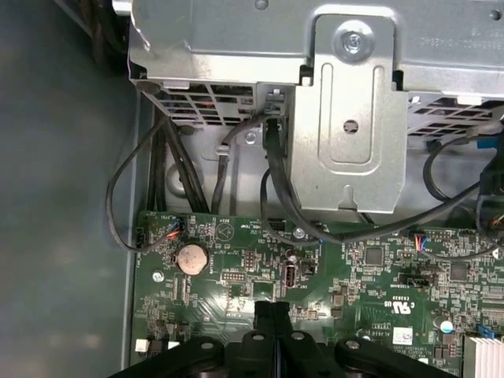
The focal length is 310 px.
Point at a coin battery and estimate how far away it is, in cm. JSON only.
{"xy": [191, 257], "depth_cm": 20.7}
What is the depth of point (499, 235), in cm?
20.6
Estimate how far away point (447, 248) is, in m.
0.211
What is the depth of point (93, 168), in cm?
15.6
